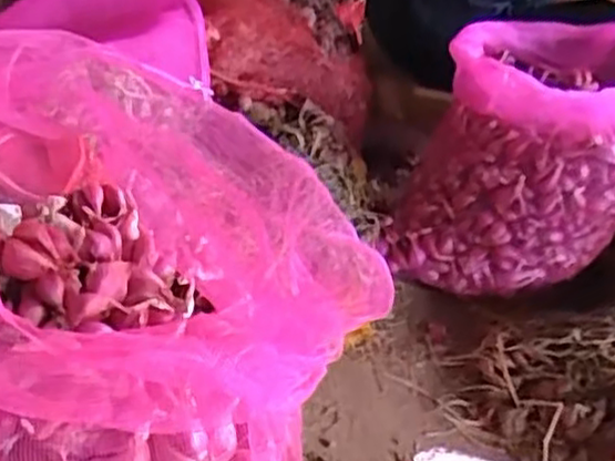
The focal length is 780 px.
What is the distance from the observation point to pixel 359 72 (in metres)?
1.521

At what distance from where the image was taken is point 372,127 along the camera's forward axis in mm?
1557

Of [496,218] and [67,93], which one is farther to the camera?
[496,218]

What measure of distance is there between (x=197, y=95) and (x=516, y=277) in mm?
578

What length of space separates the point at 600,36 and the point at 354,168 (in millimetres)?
444

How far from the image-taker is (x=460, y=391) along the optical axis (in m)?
1.154

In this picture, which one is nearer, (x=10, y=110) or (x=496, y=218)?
(x=10, y=110)

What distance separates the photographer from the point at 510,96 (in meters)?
1.222

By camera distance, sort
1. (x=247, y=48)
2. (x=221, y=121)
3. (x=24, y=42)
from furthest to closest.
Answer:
1. (x=247, y=48)
2. (x=221, y=121)
3. (x=24, y=42)

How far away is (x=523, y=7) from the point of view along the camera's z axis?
5.227 ft

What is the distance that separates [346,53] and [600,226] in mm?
570

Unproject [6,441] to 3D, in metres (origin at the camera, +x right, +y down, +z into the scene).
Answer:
(-0.173, 0.122, 0.430)

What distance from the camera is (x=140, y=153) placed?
45.23 inches

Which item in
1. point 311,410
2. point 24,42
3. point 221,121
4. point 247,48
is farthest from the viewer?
point 247,48

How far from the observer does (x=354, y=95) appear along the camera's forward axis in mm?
1482

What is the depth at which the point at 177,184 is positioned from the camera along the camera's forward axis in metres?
1.098

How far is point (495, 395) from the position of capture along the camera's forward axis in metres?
1.142

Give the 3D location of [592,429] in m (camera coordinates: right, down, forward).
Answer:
(0.369, 0.262, 1.095)

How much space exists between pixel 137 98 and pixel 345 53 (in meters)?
0.496

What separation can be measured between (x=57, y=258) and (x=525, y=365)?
872 millimetres

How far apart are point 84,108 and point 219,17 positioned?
429mm

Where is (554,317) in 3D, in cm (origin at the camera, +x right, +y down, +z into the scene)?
(36.4, 13.0, 123.7)

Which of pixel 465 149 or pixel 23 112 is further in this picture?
pixel 465 149
